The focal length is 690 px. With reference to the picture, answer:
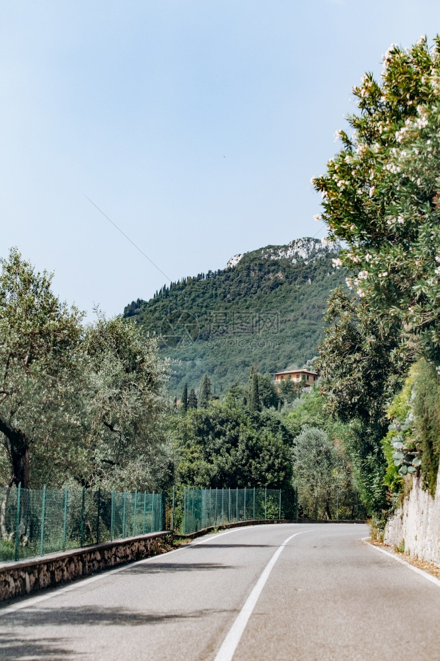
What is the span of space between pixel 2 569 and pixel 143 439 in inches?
726

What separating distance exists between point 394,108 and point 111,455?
17542 millimetres

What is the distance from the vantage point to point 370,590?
1045 centimetres

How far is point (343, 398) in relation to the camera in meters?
30.9

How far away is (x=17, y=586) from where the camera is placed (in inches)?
392

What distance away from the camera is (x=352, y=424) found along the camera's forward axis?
3231cm

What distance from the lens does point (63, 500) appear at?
44.0ft

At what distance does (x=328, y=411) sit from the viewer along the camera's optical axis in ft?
102

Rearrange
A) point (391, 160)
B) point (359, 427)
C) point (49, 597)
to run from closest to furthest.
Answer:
point (49, 597), point (391, 160), point (359, 427)

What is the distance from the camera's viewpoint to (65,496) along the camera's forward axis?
13.4 m

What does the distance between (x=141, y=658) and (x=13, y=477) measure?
15.3 m

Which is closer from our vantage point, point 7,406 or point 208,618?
point 208,618

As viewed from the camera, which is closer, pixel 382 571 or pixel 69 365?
pixel 382 571

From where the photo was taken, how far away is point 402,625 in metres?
7.30

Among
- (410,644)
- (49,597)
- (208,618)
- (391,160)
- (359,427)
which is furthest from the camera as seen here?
(359,427)

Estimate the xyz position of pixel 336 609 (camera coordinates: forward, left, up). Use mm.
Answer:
(8492, -1426, -3406)

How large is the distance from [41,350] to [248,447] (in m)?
46.3

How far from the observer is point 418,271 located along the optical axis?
42.3 feet

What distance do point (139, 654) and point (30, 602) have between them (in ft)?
12.8

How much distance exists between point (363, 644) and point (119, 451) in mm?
21846

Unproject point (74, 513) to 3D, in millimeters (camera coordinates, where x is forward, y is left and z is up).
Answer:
(13953, 2915, -3671)

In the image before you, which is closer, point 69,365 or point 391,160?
point 391,160

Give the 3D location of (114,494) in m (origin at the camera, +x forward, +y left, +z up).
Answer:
(17.06, 2.59, -4.03)
